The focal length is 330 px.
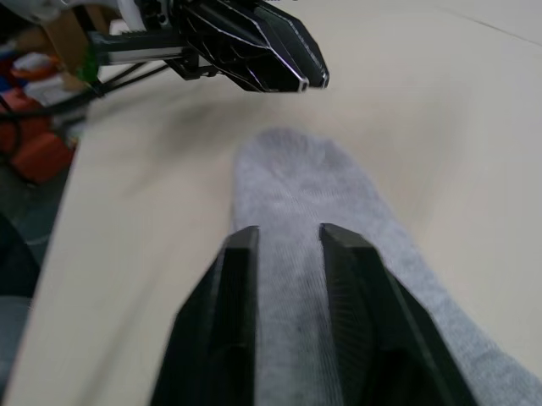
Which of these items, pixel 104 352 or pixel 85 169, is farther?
pixel 85 169

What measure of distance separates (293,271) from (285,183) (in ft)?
0.188

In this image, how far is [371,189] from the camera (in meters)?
0.168

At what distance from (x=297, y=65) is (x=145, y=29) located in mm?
99

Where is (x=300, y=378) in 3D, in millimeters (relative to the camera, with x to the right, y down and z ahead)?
(8, 48, 88)

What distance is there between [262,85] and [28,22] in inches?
8.77

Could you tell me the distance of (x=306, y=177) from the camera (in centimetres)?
16.9

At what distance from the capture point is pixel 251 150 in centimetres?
18.9

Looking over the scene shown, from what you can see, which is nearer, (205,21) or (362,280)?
(362,280)

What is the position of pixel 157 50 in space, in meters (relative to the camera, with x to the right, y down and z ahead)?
(-0.054, -0.071, 0.160)

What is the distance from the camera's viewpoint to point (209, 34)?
0.142 m

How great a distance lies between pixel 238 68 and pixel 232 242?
0.284 feet

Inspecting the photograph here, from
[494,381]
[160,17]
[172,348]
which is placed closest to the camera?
[172,348]

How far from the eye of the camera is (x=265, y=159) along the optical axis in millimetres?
179

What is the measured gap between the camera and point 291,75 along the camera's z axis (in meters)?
0.118

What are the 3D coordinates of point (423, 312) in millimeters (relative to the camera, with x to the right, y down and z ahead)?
(30, 22, 65)

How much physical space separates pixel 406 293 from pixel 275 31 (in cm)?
10.5

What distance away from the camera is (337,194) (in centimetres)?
16.1

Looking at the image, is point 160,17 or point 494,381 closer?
point 494,381

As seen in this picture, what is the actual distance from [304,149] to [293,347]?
11.6cm

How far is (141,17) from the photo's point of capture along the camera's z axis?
0.171 meters

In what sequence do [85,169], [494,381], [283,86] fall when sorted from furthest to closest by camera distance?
1. [85,169]
2. [283,86]
3. [494,381]

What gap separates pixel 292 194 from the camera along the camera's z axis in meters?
0.159
